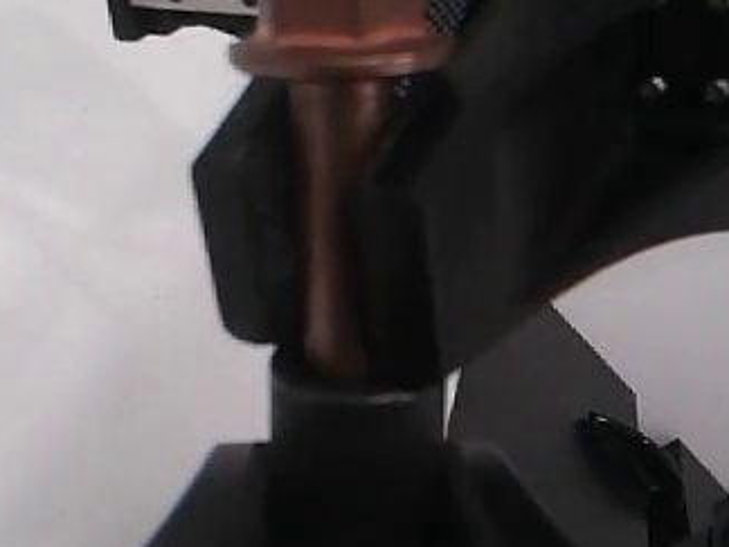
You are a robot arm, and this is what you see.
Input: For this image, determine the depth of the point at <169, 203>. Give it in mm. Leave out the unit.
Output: 448
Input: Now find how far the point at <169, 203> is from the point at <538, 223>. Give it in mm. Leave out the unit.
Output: 348
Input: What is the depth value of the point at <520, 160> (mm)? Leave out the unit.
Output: 110
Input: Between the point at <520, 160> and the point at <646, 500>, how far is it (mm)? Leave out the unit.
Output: 604
